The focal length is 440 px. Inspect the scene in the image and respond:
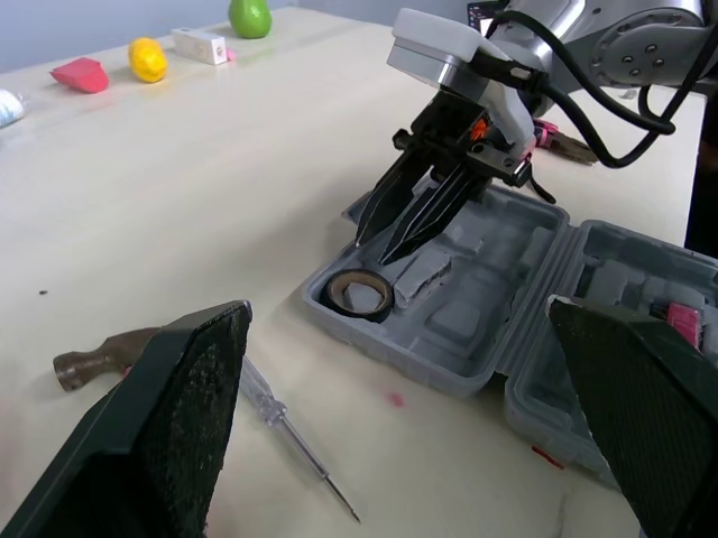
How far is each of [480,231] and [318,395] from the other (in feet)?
0.568

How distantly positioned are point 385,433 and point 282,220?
0.185 metres

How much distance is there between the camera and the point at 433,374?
219 millimetres

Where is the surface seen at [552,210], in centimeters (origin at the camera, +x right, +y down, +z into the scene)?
(14.3, -4.7, 32.9)

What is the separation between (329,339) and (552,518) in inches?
5.35

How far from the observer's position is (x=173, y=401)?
6.3 cm

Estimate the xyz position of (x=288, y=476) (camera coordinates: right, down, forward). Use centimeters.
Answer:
(-3.2, 8.9, 19.1)

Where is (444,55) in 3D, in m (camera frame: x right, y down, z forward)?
(0.035, -0.092, 0.185)

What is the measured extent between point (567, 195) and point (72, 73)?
0.557m

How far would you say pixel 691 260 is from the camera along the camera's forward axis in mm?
291

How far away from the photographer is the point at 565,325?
0.099 metres

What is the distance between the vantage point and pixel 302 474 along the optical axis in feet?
0.631

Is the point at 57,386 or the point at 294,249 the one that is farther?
the point at 294,249

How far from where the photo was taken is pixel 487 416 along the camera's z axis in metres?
0.218

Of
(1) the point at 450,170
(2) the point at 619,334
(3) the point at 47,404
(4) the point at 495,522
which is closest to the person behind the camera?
(2) the point at 619,334

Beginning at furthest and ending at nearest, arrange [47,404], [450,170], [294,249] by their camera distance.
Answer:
1. [294,249]
2. [450,170]
3. [47,404]

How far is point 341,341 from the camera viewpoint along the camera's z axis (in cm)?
24.9

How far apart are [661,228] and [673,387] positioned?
353mm

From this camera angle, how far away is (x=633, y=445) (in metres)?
0.072

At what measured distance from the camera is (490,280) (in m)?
0.282

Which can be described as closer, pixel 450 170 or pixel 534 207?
pixel 450 170

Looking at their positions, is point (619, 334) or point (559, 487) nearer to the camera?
point (619, 334)

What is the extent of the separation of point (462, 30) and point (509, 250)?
16.2cm
